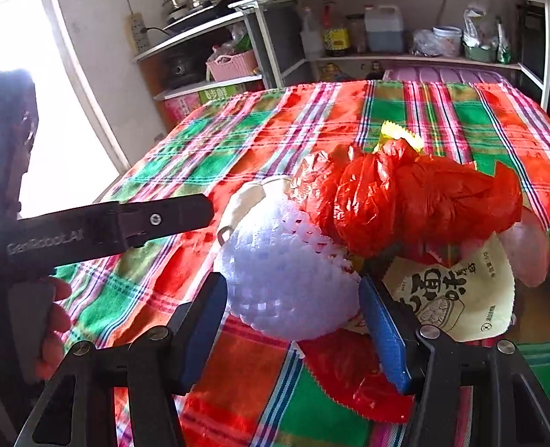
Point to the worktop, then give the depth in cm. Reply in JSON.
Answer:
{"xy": [450, 119], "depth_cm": 25.3}

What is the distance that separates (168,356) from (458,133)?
30.4 centimetres

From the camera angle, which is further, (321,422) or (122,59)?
(122,59)

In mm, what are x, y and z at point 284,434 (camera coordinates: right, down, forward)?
(3, 104, 106)

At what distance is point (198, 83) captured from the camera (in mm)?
1152

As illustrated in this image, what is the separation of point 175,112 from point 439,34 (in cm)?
132.7

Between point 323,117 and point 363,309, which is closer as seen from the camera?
point 363,309

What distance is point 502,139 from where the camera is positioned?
0.205 metres

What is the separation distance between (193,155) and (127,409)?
0.999ft

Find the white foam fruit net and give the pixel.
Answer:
(289, 267)

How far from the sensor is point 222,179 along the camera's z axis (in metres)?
0.279

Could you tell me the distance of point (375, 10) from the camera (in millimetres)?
822

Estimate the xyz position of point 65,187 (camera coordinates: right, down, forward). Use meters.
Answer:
(-1.022, -0.155, 1.047)

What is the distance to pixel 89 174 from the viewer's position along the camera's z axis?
115.3 cm

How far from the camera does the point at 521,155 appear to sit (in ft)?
0.594

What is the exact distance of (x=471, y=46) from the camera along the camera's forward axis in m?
0.711

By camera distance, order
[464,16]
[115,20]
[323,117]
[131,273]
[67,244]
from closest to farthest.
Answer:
1. [67,244]
2. [131,273]
3. [323,117]
4. [464,16]
5. [115,20]

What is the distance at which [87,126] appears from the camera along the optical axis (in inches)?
42.00

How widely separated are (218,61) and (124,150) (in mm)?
668
